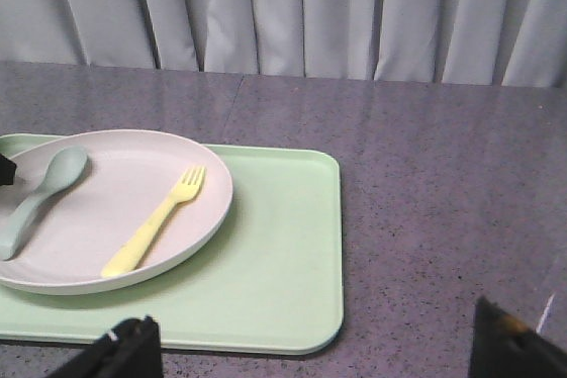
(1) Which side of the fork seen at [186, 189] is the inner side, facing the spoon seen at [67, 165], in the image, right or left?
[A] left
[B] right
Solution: [A]
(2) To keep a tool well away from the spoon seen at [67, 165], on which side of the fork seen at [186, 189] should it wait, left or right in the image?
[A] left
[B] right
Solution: [B]
